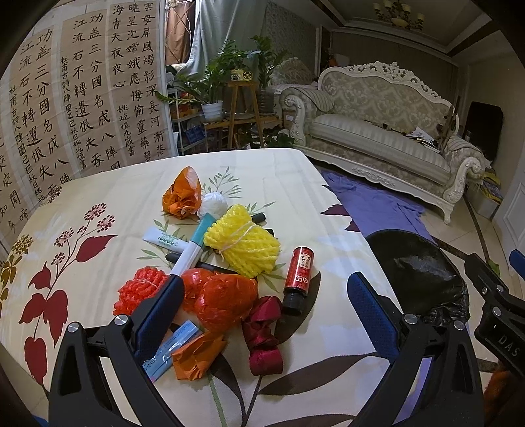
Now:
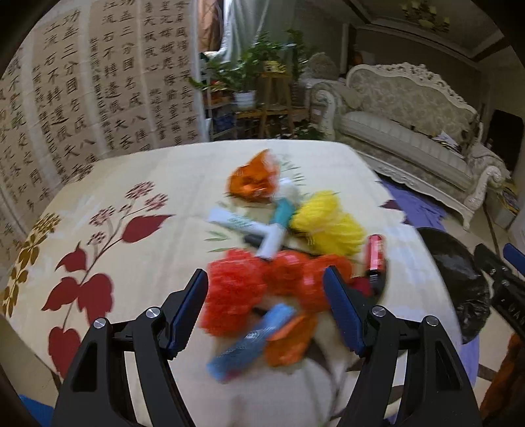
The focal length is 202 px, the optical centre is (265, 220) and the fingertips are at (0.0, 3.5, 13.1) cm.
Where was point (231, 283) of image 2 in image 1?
[131, 300]
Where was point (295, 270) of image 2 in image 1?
[196, 289]
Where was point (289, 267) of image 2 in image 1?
[192, 286]
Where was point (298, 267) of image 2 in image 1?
[199, 286]
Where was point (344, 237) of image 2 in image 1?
[251, 254]
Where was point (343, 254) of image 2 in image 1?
[258, 271]
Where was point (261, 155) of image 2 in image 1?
[184, 173]
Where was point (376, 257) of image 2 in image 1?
[296, 272]
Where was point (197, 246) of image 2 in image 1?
[131, 264]
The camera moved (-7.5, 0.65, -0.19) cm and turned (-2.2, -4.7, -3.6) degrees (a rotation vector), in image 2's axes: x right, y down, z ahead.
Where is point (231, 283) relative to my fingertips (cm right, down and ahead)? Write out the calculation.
Match in image 1: (131, 300)
Lens distortion: too large to triangulate
Estimated depth ≈ 13.7 cm
Right of the camera ≈ -2.4 cm
Down from the camera ≈ 4.5 cm
Offset = (right, down, depth) − fingertips = (-2.4, 4.5, 13.7) − (0.0, 3.5, 13.1) = (-2.4, 1.0, 0.6) cm
Would closing now pinch that exact spot? maybe
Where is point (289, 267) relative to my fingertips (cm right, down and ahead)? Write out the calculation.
Match in image 1: (192, 286)
Lens distortion: too large to triangulate
Estimated depth ≈ 17.2 cm
Right of the camera = (x − centre x) × depth / focal length = (289 − 265) × 17.2 / 202 = 2.0 cm
Down from the camera = (y − centre y) × depth / focal length = (267 − 220) × 17.2 / 202 = 4.0 cm
Offset = (right, down, depth) − fingertips = (2.0, 4.0, 17.2) − (0.0, 3.5, 13.1) = (2.0, 0.5, 4.1) cm
Would closing now pinch that exact spot? no
